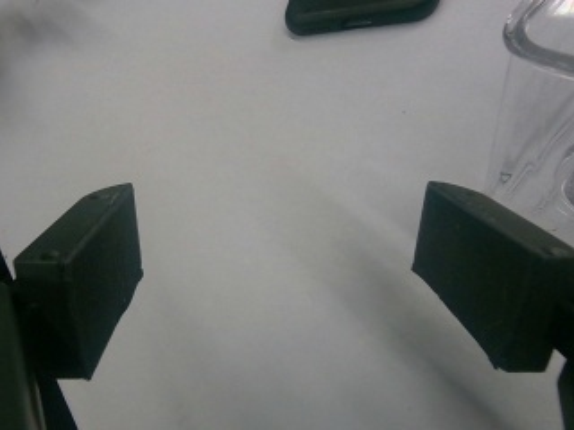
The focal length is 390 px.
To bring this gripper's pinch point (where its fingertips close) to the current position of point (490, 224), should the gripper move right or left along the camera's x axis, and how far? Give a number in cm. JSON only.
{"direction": "right", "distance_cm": 4.2}

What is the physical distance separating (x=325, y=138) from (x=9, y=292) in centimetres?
13.9

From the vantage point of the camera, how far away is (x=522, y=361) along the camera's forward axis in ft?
0.25

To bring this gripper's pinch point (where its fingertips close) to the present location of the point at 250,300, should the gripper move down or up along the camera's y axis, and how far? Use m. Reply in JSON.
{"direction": "down", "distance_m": 0.027}

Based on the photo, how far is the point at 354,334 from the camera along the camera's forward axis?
135mm

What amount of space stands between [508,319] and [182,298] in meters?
0.12

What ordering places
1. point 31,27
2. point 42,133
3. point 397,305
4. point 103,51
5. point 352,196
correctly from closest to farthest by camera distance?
point 397,305, point 352,196, point 42,133, point 103,51, point 31,27

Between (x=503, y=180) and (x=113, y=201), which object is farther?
(x=503, y=180)

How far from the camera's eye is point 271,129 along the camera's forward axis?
189 millimetres

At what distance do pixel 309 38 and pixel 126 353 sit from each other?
180 mm

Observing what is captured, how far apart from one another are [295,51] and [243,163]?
0.237 feet

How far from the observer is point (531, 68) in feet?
0.53

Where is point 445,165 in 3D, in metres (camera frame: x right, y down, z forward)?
(0.059, -0.019, 0.153)

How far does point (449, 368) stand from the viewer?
122 millimetres

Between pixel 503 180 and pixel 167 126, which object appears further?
pixel 167 126

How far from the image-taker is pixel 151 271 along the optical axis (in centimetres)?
17.3

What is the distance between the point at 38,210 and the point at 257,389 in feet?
0.56

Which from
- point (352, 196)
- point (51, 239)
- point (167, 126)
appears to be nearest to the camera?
point (51, 239)

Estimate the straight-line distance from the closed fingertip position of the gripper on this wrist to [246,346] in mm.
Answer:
54

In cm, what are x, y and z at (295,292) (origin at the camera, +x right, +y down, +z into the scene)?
(0.3, 2.9, 14.8)

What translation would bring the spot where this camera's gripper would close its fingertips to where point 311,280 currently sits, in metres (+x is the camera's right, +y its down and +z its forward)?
(0.011, 0.018, 0.035)

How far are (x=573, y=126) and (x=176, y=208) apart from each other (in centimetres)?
16.0

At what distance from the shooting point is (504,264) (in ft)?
0.25

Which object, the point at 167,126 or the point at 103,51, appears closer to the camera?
the point at 167,126

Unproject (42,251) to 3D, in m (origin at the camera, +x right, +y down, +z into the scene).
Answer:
(-0.044, 0.007, 0.066)

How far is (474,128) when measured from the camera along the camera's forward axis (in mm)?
156

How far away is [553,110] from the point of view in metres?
0.15
